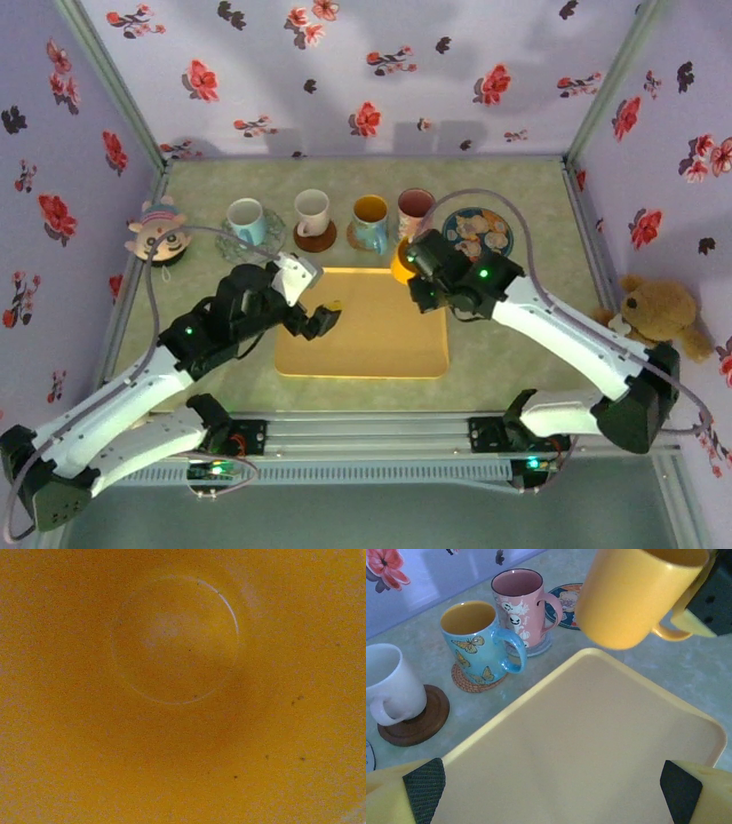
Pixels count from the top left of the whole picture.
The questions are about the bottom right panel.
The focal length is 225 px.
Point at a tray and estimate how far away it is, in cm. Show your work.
Position in the image: (584, 737)
Edge pixels: (470, 735), (725, 735)
Size in pixels = 725 - 470 = 255 px
Actual size: about 36.9 cm
Depth = focal length * actual size / size in pixels = 225 * 36.9 / 255 = 32.6 cm
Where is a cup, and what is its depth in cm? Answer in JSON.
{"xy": [626, 595], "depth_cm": 16.9}
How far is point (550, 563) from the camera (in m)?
0.660
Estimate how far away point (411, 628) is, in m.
0.505
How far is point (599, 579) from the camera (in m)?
0.181
